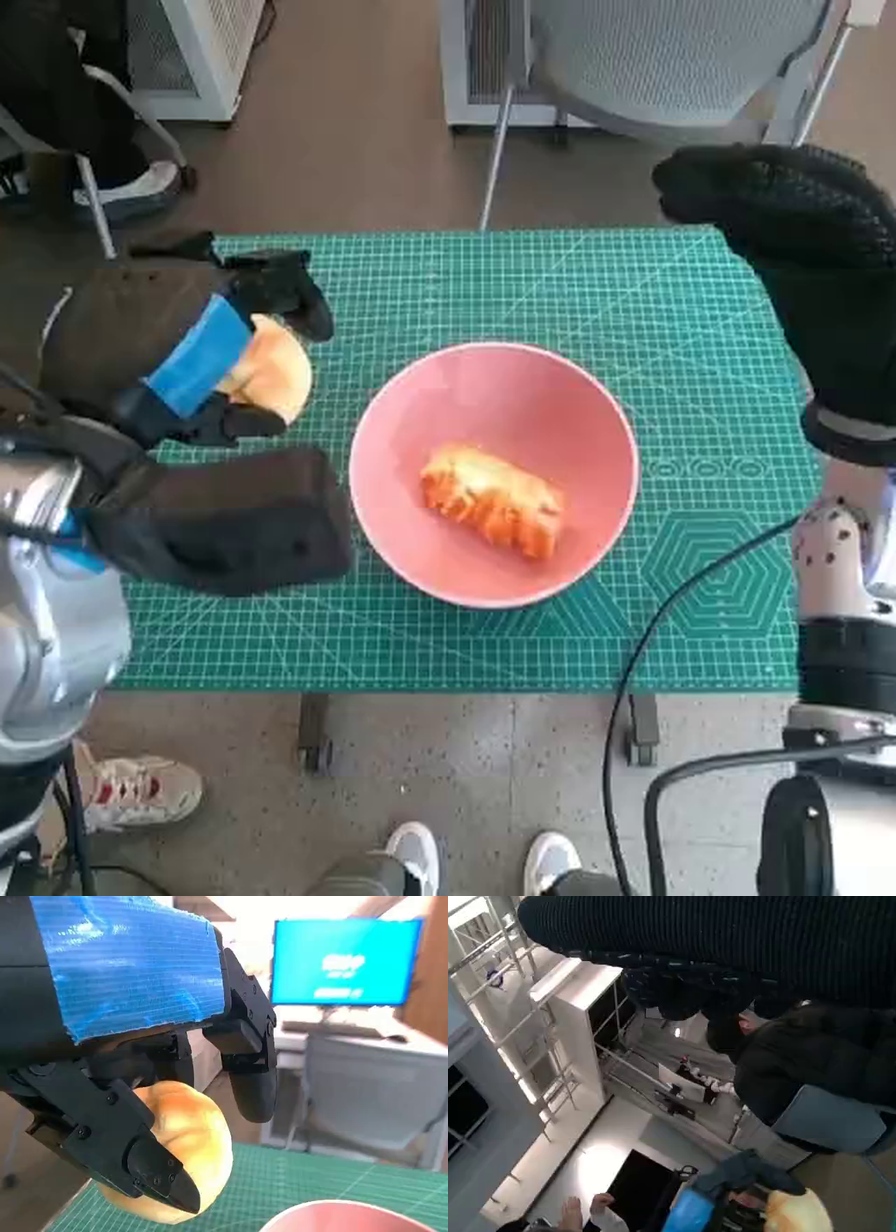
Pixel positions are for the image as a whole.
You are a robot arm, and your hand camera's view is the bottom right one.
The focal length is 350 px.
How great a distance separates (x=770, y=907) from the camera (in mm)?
75

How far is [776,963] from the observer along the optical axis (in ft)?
0.260

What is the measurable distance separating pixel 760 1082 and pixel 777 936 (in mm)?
838

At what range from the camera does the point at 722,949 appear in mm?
83

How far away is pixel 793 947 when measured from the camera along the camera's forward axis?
76mm

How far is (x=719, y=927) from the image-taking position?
8.1cm

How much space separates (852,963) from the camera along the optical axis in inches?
2.86

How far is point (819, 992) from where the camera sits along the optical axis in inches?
3.15

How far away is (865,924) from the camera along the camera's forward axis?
0.069 m

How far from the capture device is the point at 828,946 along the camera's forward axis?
0.073 metres

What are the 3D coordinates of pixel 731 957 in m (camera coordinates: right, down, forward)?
(0.014, -0.026, 0.083)

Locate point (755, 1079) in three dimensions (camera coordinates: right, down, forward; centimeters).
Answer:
(21.6, 4.0, 89.5)

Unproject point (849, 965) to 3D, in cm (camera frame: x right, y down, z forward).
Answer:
(3.8, -2.1, 7.3)
